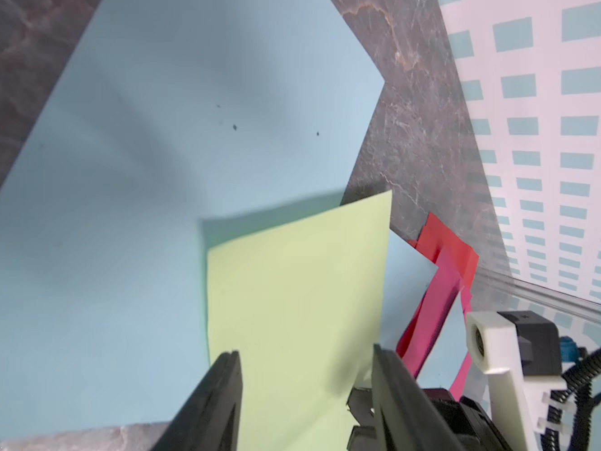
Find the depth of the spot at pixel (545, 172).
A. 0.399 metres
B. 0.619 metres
A
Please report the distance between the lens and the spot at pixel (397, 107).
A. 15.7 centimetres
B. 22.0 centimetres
B
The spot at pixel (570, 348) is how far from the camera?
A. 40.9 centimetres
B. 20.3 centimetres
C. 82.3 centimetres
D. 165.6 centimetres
B
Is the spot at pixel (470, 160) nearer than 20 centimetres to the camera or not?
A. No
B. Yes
A
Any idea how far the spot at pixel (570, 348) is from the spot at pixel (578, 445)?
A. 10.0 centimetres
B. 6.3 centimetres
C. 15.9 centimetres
B
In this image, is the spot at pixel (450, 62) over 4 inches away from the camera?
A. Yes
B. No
A
